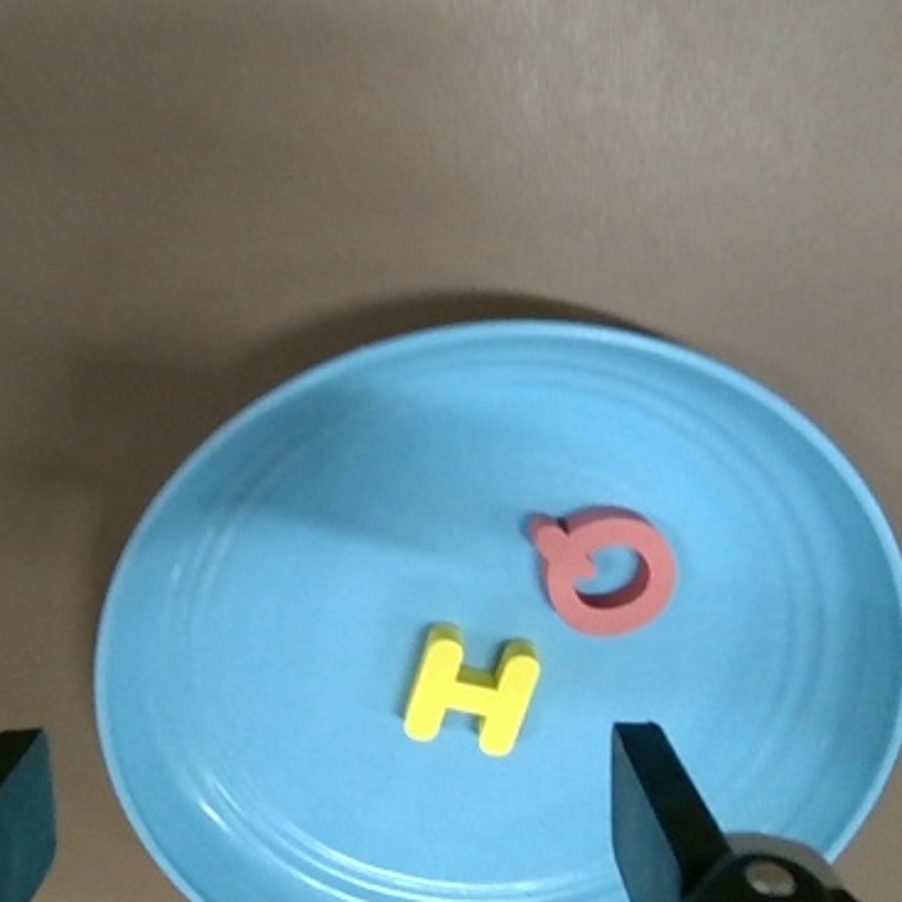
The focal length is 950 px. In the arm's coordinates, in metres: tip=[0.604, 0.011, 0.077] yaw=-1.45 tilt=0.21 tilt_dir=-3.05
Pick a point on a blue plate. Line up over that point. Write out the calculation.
Blue plate: pixel (355, 509)
Spot straight below the gripper: (350, 537)
Error right in the image ≈ 0.002 m
Error up in the image ≈ 0.007 m
Image right, in the arm's axes = (cos(yaw), sin(yaw)) = (cos(-1.45), sin(-1.45)) = (0.121, -0.993)
Image up, in the arm's axes = (-sin(yaw), cos(yaw)) = (0.993, 0.121)
Move = error right × image right + error up × image up = 0.002 × (0.121, -0.993) + 0.007 × (0.993, 0.121) = (0.007, -0.001) m
Goal = tip + move = (0.604, 0.011) + (0.007, -0.001) = (0.611, 0.010) m
Length of the move = √(0.007² + (-0.001)²) = 0.007 m
Lined up before the move (within 0.02 m)? 0.007 < 0.02, so yes
